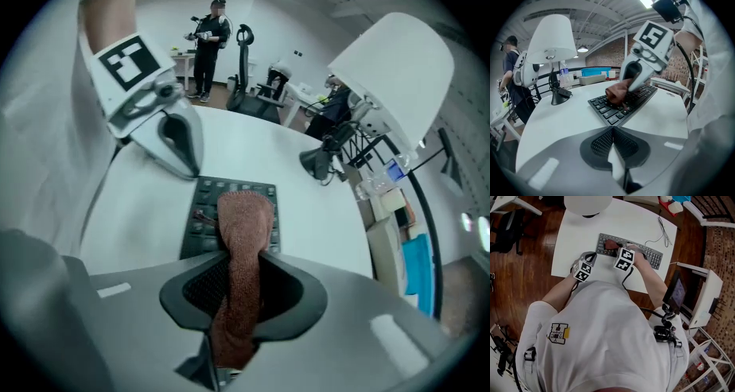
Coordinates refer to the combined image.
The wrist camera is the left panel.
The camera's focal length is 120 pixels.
Q: please estimate depth for the reddish-brown terry wiping cloth located at <243, 230>
No need to be exact. Write numbers in words.
A: Eleven centimetres.
Q: Point <310, 106> closer than 40 centimetres to the lens?
A: No.
Q: Is it the case that point <299, 116> is closer to the camera than point <237, 257>?
A: No.
Q: Give the 3D distance separating the reddish-brown terry wiping cloth located at <243, 230> and point <219, 233>. No need to be exact. Write numbers in words.
A: Four centimetres.
Q: At what distance from the camera does point <174, 175> appear? No need to be exact. Write numbers in words.
A: Eighteen centimetres.
Q: Compute the depth of point <219, 233> in camera coordinates. No need to be exact. Write numbers in words.
A: Fourteen centimetres.
Q: What depth would a depth sensor at the camera report for point <236, 155>? No need to be exact. Write numbers in words.
A: Twenty-three centimetres.
